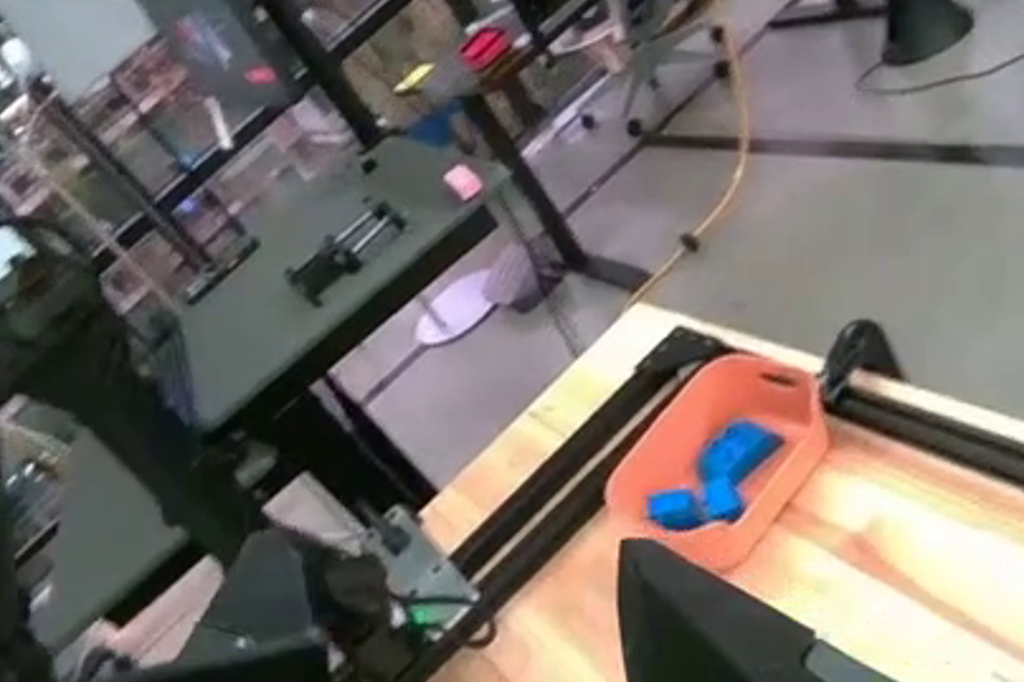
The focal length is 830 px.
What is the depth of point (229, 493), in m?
0.574
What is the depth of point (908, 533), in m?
0.507
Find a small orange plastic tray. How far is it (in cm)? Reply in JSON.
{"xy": [754, 389], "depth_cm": 61.9}
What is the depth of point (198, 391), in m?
1.027
